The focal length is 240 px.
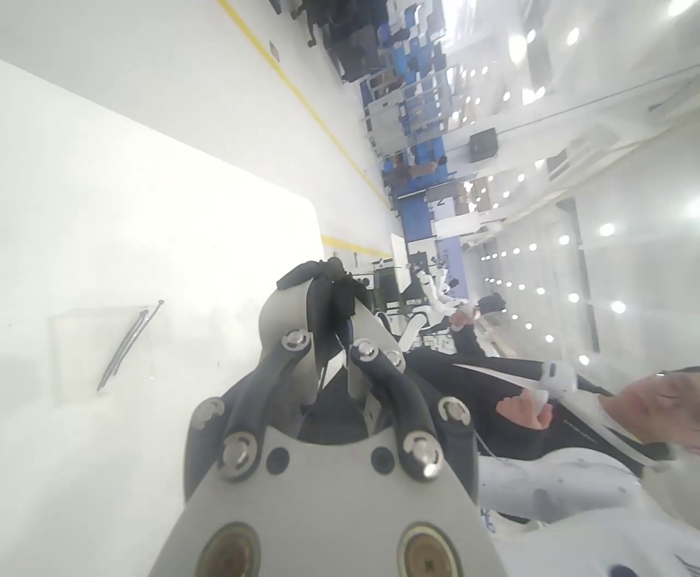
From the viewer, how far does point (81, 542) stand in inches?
9.50

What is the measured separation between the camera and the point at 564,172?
610.2 centimetres

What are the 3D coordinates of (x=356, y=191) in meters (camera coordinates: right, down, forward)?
(0.316, -1.500, 3.829)

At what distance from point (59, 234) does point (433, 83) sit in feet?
22.722

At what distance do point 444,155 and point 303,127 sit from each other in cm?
467.2

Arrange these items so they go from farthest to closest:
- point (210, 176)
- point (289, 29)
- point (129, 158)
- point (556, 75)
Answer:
point (556, 75), point (289, 29), point (210, 176), point (129, 158)

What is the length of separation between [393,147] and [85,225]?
6102 mm

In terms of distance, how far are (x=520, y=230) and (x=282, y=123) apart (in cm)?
735.5

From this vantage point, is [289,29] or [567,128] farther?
[567,128]

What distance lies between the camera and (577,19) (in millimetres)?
5126

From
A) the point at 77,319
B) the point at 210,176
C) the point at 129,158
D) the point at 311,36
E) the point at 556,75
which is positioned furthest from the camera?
the point at 556,75

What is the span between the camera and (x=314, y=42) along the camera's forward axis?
2.936 meters

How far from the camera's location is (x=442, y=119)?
5306 mm

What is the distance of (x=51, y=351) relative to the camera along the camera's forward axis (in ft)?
0.804

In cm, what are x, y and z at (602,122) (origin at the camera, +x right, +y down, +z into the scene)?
(605.1, -374.3, 553.4)

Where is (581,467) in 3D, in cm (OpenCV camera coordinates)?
(42.1, 31.2, 41.9)

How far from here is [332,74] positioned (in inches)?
145.24

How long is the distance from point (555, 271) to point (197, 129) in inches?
344.72

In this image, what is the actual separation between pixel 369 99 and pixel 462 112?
8.260 feet

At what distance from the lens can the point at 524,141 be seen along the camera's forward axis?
5970mm

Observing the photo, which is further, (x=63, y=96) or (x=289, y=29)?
(x=289, y=29)

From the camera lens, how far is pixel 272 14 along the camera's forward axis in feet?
7.375

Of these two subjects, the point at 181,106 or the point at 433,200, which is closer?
the point at 181,106
